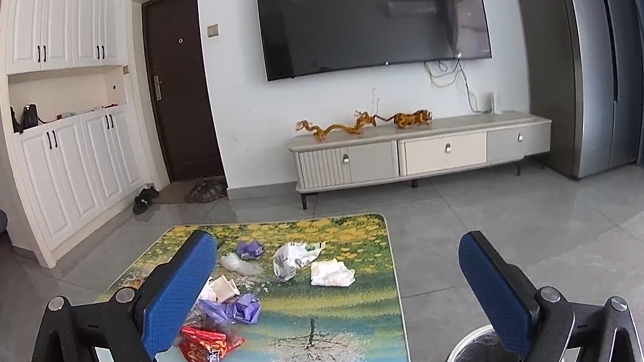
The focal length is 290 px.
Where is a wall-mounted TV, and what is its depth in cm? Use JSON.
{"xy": [371, 7], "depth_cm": 172.7}
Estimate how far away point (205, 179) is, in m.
2.441
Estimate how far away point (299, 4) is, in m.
1.715
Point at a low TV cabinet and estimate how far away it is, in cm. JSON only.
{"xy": [418, 148], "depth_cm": 171.8}
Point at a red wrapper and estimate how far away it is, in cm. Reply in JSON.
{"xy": [207, 345], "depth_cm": 28.7}
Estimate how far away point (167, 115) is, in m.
2.601
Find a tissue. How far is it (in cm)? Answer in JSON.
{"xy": [331, 273], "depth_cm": 46.5}
